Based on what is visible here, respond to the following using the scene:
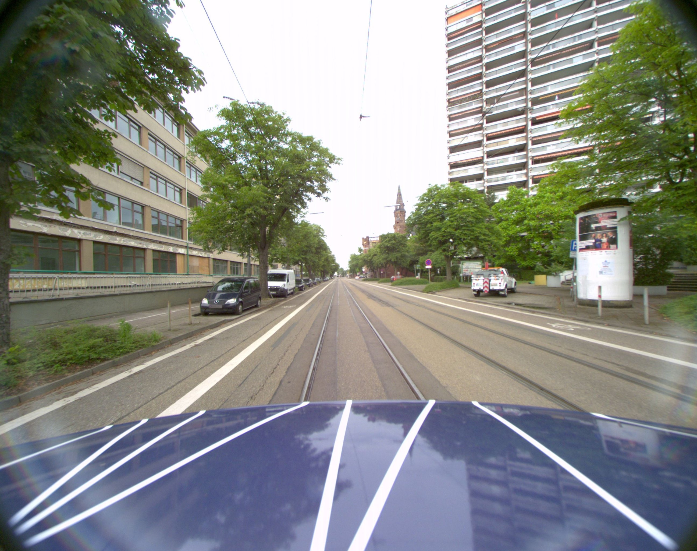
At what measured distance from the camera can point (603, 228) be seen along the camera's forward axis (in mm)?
9424

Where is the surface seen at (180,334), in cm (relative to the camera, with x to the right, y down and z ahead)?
(-526, 174, 759)

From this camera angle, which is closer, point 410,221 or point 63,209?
point 63,209

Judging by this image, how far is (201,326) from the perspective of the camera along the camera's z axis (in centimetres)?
892

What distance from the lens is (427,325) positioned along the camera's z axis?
8.21 m

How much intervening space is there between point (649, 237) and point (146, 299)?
2618cm

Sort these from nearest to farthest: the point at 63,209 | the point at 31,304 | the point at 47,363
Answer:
the point at 47,363 < the point at 63,209 < the point at 31,304

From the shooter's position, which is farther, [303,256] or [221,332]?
[303,256]

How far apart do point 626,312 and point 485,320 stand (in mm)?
5413

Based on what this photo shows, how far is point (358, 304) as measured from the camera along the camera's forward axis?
14717mm

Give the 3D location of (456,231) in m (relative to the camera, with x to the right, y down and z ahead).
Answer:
(10.54, -4.58, 24.13)

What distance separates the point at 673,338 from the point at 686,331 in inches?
38.3

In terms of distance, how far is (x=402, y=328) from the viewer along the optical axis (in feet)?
25.1

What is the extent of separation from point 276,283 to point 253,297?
711cm

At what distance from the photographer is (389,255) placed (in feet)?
163

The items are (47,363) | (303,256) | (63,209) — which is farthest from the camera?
(303,256)

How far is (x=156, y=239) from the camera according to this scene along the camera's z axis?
81.1 ft

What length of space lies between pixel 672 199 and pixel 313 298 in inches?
714

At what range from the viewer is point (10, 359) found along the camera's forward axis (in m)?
3.87

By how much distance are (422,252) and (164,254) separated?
41.0 meters

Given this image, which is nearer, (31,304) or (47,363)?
(47,363)

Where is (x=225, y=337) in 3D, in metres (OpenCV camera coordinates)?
(-3.77, 1.78, 7.40)

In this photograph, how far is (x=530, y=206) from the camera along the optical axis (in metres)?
27.0
